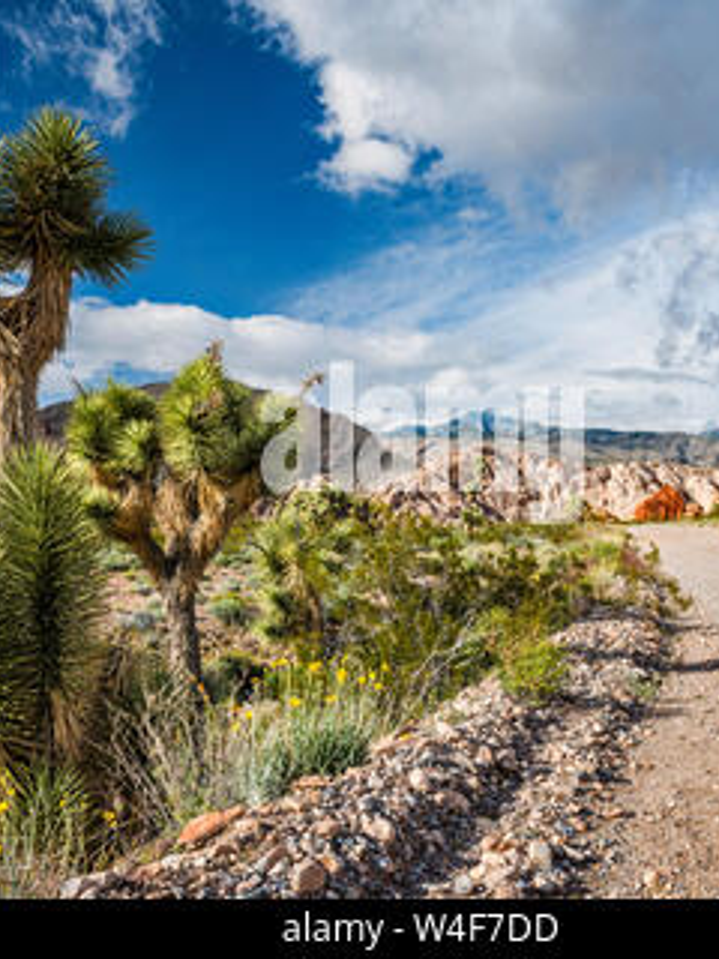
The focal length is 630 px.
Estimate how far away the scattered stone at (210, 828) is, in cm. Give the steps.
Edge pixels: (176, 839), (243, 810)
Real size: about 39.2 cm
Size in pixels = sqrt((243 - 176)^2 + (839 - 810)^2) = 73 px
Depth = focal length * real size / size in pixels = 630 * 39.2 / 73 = 338.3 cm
